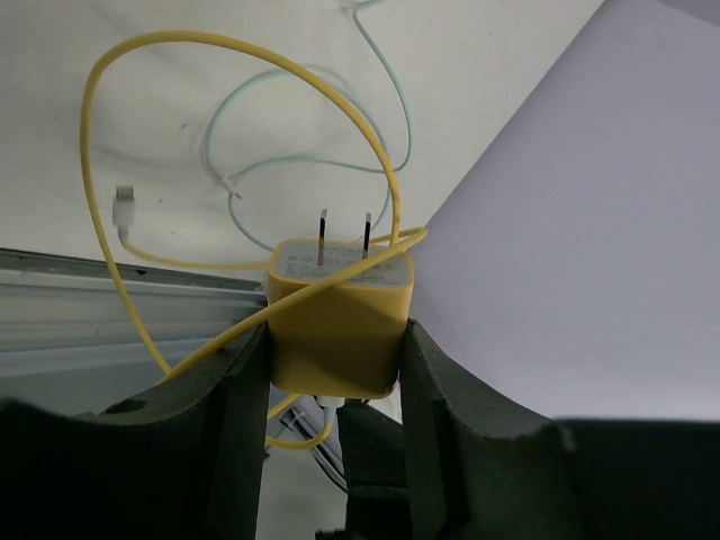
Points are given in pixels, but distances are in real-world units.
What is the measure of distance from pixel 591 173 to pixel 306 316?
2.555ft

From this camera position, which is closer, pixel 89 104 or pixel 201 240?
pixel 89 104

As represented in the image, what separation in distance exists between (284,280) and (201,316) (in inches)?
13.86

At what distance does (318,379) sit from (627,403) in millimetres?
741

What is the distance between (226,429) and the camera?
8.8 centimetres

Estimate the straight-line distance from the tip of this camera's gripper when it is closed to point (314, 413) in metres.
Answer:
0.80

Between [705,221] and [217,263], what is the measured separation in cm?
73.6

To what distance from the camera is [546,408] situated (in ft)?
2.45

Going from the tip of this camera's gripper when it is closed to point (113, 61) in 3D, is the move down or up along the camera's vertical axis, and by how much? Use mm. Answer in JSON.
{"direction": "up", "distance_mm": 126}

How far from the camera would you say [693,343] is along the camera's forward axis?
2.217 feet

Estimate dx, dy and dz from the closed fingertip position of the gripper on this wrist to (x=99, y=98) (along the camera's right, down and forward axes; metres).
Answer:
(-0.131, -0.110, 0.080)

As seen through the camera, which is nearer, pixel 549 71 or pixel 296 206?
pixel 296 206

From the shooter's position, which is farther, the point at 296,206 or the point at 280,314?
the point at 296,206

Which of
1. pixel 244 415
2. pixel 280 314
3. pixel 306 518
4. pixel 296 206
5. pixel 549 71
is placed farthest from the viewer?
pixel 306 518

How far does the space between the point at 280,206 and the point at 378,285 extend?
0.31 metres

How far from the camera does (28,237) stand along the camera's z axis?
9.87 inches

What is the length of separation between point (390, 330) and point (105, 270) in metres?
0.27

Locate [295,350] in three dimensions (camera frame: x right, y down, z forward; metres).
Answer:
(-0.019, 0.023, 0.130)

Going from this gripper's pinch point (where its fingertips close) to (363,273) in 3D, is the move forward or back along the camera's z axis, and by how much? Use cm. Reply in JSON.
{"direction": "back", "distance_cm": 2.6}

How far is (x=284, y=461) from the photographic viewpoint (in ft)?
3.40

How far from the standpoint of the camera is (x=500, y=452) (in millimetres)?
46

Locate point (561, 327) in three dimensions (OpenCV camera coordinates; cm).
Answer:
(34.8, 9.4, 75.0)

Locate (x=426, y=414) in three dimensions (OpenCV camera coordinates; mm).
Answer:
(14, 29, 89)

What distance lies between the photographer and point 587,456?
1.35 inches

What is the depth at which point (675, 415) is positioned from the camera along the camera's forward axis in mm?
674

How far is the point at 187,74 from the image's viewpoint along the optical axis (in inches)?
10.14

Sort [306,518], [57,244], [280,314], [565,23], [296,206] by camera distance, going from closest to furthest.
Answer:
[280,314], [57,244], [296,206], [565,23], [306,518]
